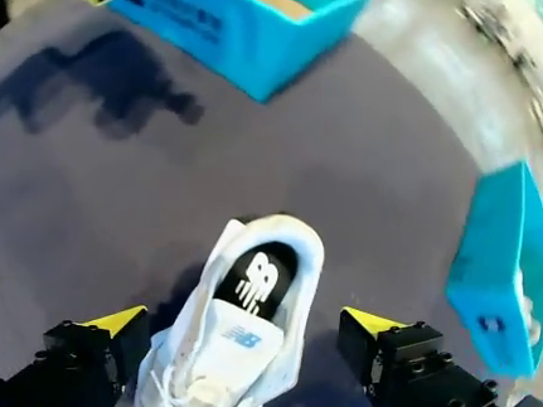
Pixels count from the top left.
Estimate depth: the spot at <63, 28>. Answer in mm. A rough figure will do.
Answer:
Seen from the camera, the spot at <63, 28> lies at a depth of 284 mm.
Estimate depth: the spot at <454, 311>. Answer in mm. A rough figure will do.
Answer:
Seen from the camera, the spot at <454, 311> lies at a depth of 359 mm.
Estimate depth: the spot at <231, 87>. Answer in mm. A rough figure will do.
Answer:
Seen from the camera, the spot at <231, 87> lies at a depth of 334 mm.
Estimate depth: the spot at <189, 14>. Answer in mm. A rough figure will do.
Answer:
Seen from the camera, the spot at <189, 14> lies at a depth of 263 mm.
